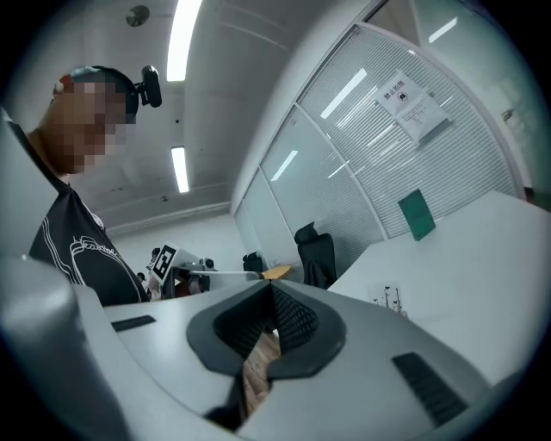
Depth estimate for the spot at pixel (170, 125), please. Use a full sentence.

In camera coordinates, the spot at pixel (170, 125) has a depth of 1.83 metres.

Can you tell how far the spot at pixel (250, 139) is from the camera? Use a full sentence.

The camera's distance to the spot at pixel (250, 139) comes out to 2.17 metres.

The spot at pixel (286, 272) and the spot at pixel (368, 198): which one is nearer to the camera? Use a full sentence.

From the camera's viewpoint, the closer of the spot at pixel (286, 272) and the spot at pixel (368, 198) is the spot at pixel (368, 198).

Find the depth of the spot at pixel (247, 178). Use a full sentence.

The distance from the camera to the spot at pixel (247, 178) is 2.60 metres.

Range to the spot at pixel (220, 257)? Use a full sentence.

The spot at pixel (220, 257) has a depth from the camera of 3.47 metres.

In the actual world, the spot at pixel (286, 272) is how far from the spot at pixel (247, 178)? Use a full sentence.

The 3D distance between the spot at pixel (286, 272) and the spot at pixel (247, 178) comes to 1.94 metres.

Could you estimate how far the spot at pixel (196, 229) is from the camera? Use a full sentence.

The distance from the camera to the spot at pixel (196, 229) is 3.46 metres.

